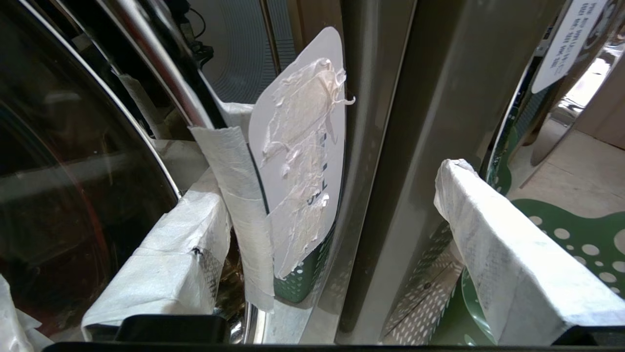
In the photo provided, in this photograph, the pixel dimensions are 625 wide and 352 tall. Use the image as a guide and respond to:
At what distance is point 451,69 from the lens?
194mm

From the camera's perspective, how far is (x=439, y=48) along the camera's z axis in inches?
7.07

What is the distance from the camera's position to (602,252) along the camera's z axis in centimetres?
43.8

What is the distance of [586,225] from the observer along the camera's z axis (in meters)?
0.443

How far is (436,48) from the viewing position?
0.179m

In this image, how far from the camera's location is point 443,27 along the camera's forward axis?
0.565ft

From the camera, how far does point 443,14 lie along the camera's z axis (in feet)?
0.553
